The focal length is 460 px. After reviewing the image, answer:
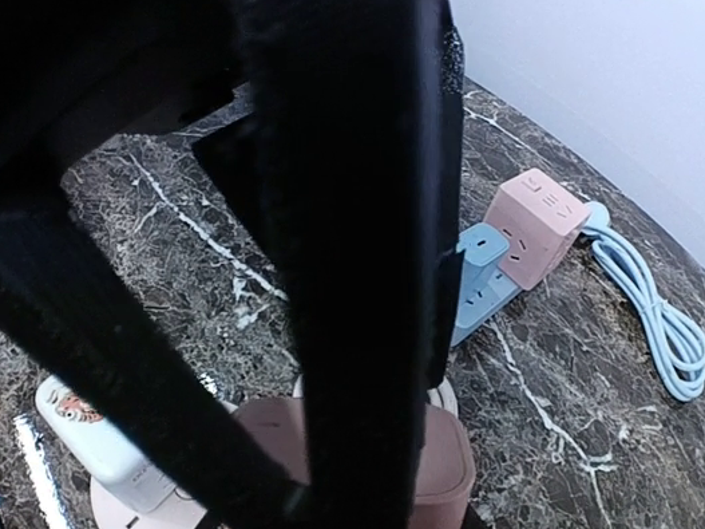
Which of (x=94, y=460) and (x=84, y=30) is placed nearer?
(x=84, y=30)

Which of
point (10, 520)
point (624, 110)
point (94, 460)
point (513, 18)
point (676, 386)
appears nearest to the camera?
point (94, 460)

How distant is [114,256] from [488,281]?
279 millimetres

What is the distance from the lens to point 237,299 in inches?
12.14

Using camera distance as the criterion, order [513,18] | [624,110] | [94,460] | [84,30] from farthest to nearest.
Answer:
1. [513,18]
2. [624,110]
3. [94,460]
4. [84,30]

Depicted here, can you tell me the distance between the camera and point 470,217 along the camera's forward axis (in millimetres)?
423

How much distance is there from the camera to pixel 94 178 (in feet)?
1.202

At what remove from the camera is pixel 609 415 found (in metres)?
0.297

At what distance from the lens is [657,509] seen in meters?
0.247

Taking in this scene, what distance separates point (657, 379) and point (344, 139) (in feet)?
1.355

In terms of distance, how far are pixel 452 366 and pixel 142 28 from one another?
0.299m

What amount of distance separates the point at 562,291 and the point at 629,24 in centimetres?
39.0

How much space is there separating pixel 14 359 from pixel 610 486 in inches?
16.17

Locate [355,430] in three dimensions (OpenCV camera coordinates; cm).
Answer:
(0.0, 1.5, 4.0)

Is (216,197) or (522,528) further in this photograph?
(216,197)

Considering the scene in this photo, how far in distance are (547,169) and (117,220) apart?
0.477m

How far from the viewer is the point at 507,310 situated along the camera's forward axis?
0.350 m

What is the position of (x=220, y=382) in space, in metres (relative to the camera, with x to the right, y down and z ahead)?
(-0.080, 0.071, 0.264)

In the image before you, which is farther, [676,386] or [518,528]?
[676,386]

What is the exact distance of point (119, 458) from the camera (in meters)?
0.141

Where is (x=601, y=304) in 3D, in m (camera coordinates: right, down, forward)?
(0.228, 0.035, 0.378)

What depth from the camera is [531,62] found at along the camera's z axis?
610 mm

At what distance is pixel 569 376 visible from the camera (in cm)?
31.6
